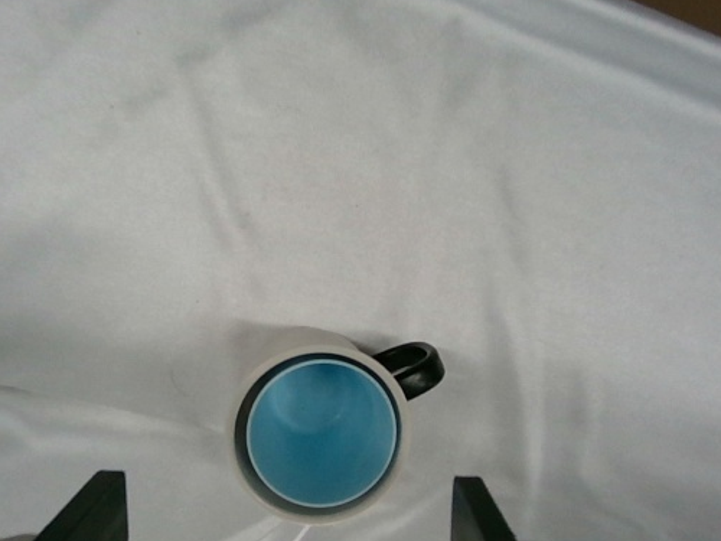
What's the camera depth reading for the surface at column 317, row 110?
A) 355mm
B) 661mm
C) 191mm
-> A)
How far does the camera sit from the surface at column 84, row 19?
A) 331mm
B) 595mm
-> A)
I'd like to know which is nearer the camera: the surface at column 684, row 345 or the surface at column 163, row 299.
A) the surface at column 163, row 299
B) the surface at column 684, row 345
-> A)
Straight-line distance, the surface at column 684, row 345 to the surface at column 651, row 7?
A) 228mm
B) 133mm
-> A)
